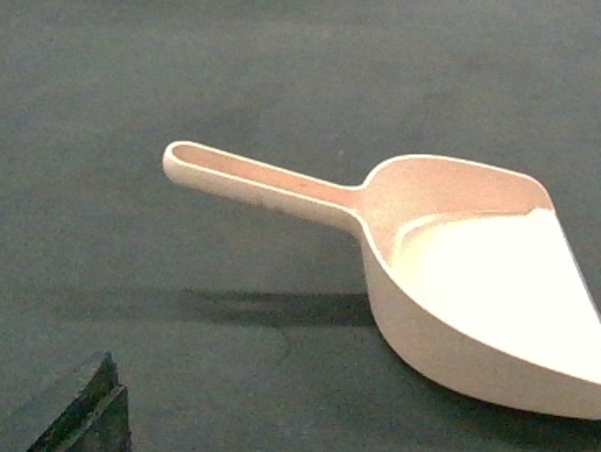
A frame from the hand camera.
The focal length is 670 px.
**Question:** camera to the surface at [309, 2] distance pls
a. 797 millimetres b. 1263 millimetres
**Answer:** b. 1263 millimetres

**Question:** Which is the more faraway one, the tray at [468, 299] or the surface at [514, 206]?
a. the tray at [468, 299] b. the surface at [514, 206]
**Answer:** b. the surface at [514, 206]

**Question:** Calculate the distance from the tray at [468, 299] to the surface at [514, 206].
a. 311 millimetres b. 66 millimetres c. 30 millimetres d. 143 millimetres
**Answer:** d. 143 millimetres

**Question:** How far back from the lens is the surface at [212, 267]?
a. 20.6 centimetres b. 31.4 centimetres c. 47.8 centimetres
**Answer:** c. 47.8 centimetres

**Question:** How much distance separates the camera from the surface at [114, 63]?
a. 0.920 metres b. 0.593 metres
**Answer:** a. 0.920 metres

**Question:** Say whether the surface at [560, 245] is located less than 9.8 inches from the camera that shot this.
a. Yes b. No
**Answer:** b. No

